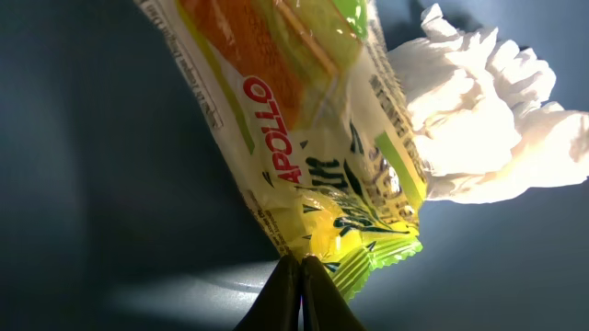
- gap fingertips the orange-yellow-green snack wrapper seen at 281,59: 6.4 cm
